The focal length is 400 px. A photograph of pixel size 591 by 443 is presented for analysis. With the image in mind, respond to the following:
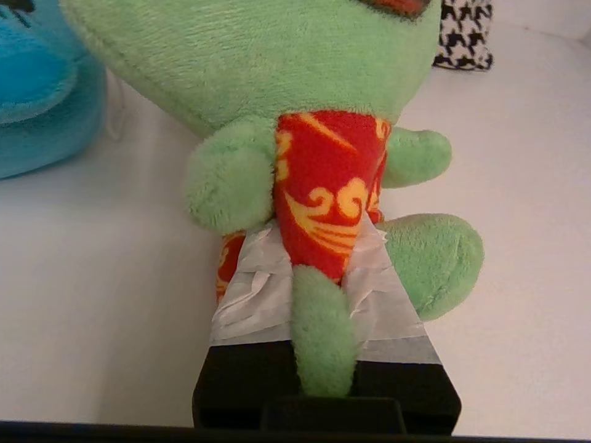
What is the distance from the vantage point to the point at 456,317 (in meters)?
0.190

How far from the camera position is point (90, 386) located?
12.8cm

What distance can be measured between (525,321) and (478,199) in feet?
0.292

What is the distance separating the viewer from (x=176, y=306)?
15.5 centimetres

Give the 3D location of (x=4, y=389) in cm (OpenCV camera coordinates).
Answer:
(-9.4, 5.4, 12.1)

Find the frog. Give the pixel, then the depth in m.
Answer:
(305, 92), 0.115 m

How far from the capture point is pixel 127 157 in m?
0.218

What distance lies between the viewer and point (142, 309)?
0.494 feet

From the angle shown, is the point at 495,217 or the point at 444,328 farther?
the point at 495,217

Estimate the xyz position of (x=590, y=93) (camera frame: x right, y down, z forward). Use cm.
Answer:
(32.5, -14.2, 46.0)

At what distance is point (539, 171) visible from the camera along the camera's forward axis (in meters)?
0.312

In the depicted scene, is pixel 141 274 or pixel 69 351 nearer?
pixel 69 351

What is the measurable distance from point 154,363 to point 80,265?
52mm

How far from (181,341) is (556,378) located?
164 millimetres

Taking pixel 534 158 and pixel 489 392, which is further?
pixel 534 158

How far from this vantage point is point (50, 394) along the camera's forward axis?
0.402ft

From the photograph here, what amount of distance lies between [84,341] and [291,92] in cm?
11.2

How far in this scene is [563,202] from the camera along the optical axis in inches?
11.40
